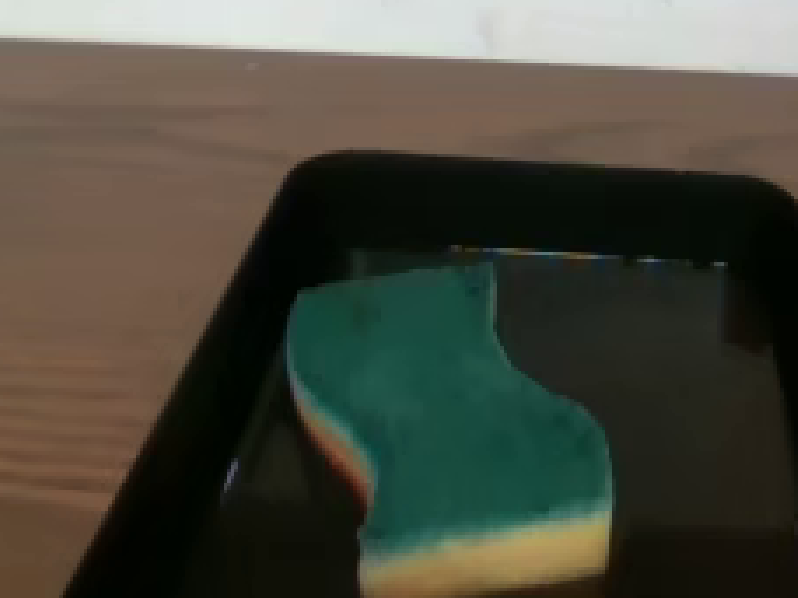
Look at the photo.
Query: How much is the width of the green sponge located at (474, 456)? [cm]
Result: About 7.3cm.
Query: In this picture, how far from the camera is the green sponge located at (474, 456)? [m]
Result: 0.310m, roughly.
